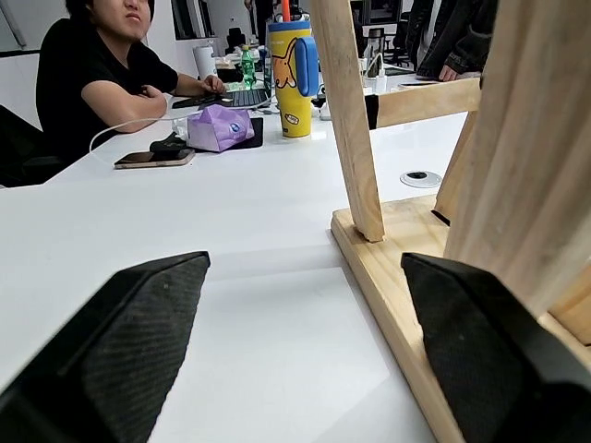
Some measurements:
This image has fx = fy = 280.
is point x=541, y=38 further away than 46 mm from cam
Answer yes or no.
Yes.
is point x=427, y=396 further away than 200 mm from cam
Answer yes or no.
No.
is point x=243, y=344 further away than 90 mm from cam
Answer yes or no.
Yes.
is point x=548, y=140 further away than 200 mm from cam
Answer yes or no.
No.
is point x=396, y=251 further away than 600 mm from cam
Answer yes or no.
No.
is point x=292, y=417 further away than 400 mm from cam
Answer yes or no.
No.
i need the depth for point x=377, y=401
~176 mm.
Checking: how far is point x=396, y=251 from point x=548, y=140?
~164 mm.
